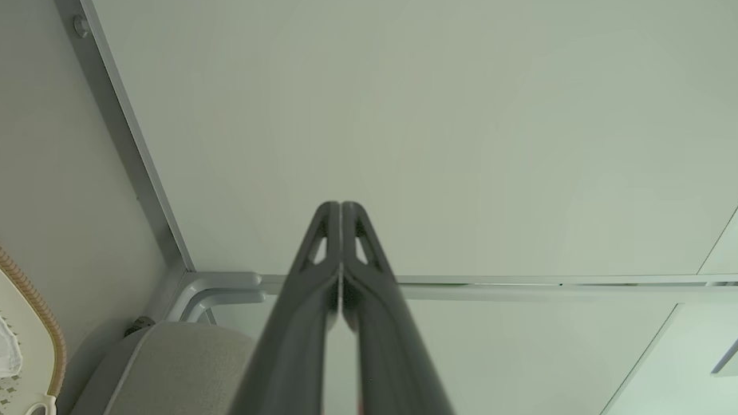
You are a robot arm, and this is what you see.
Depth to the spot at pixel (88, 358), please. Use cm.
roughly 63.9cm
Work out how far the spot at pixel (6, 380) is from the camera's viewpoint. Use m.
roughly 0.413m
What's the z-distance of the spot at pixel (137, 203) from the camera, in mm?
roughly 823mm
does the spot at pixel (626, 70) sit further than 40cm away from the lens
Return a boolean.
true
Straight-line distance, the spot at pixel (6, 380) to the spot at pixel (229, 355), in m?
roughly 0.346m
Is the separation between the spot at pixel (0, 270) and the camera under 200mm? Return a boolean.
false
